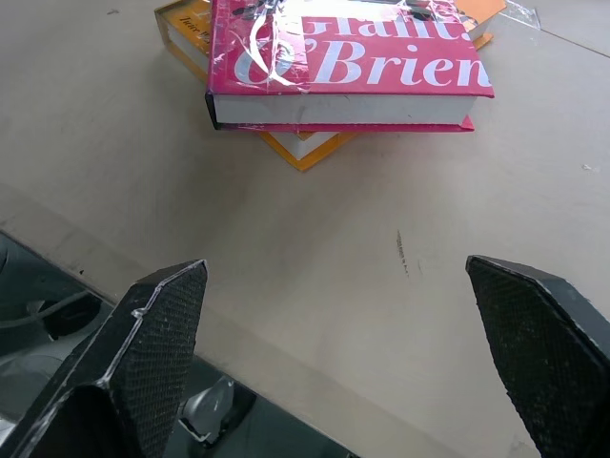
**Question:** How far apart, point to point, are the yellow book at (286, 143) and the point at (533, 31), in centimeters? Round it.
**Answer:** About 26 cm.

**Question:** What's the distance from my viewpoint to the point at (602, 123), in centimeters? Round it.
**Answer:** Around 26 cm.

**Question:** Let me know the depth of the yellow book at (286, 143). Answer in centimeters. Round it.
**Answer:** The yellow book at (286, 143) sits about 23 cm away.

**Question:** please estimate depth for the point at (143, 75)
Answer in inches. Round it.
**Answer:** 10 in or so.

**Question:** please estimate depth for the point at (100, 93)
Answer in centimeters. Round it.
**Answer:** The point at (100, 93) sits about 25 cm away.

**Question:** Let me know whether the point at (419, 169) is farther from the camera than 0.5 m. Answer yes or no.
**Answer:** No

